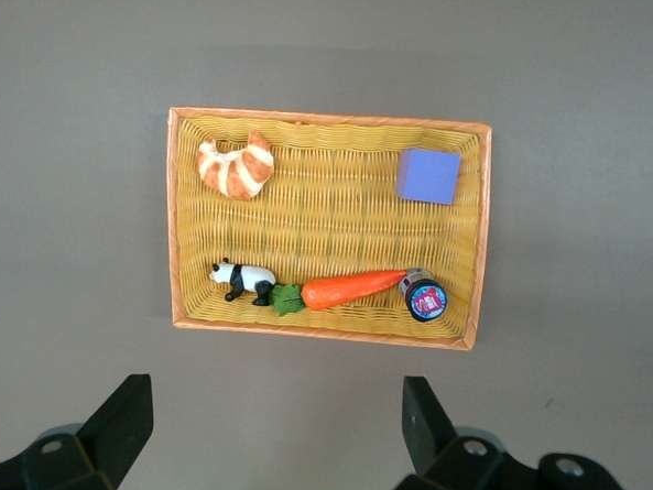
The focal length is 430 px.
If the gripper were to line up with the tray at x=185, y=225, would it shift left or right? Left
What is the projected distance from the fingertips to the tray along the approach direction? Round it. 0.41 meters
Is the tray higher or lower than the gripper's aim point in the wrist camera, and by what distance? Round it. 0.05 meters up
